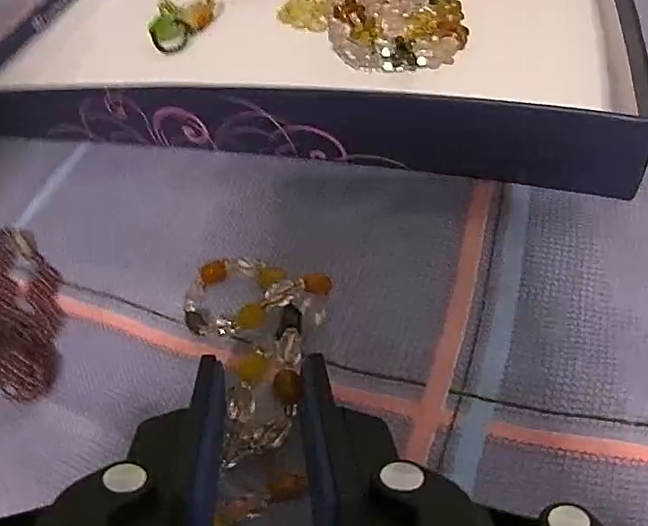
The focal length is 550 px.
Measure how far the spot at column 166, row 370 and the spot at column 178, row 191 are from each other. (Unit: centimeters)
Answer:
7.1 centimeters
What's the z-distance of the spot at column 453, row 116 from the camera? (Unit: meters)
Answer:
0.150 meters
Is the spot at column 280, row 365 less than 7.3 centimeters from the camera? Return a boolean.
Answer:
false
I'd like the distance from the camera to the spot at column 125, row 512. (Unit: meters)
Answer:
0.071 meters
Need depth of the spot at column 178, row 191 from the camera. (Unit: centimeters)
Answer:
18.9 centimeters
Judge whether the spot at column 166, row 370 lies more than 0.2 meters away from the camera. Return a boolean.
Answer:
false
